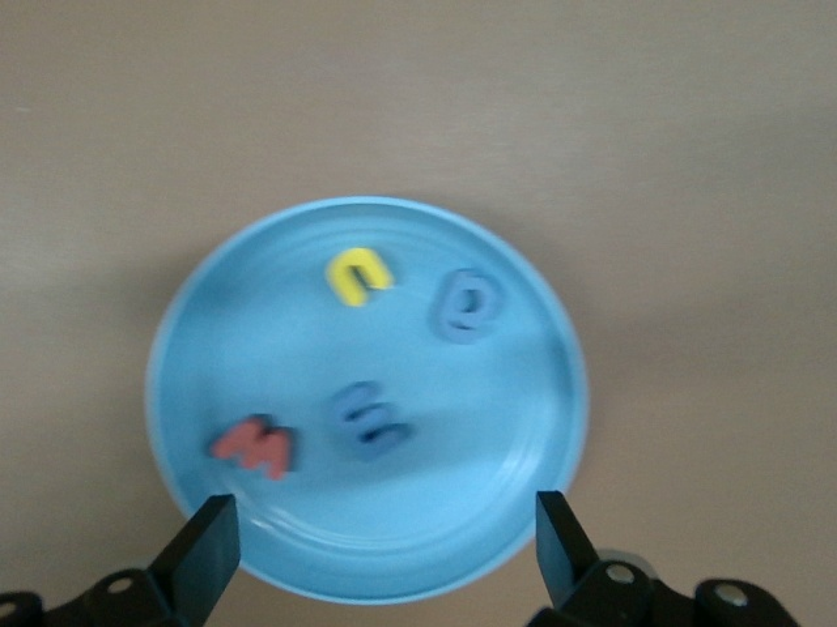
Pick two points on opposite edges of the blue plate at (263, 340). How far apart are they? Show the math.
Actual size ≈ 19.7 cm
Edges: (211, 255), (525, 543)
Size in the image = √((525 - 211)² + (543 - 255)²) = 426 px
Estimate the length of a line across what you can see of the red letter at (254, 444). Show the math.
Actual size ≈ 3.2 cm
Edges: (227, 434), (288, 457)
Size in the image = √((288 - 227)² + (457 - 434)²) = 65 px
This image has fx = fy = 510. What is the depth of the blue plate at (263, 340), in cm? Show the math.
Depth = focal length × actual size / size in the image = 510 × 19.7 / 426 = 23.6 cm
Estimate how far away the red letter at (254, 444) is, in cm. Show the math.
Depth = focal length × actual size / size in the image = 510 × 3.2 / 65 = 25.1 cm
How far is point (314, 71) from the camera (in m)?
0.23
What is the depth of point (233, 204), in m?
0.24
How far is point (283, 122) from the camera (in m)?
0.23
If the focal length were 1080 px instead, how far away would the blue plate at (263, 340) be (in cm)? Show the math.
Depth = focal length × actual size / size in the image = 1080 × 19.7 / 426 = 49.9 cm
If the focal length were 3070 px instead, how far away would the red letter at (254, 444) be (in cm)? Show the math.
Depth = focal length × actual size / size in the image = 3070 × 3.2 / 65 = 151.1 cm
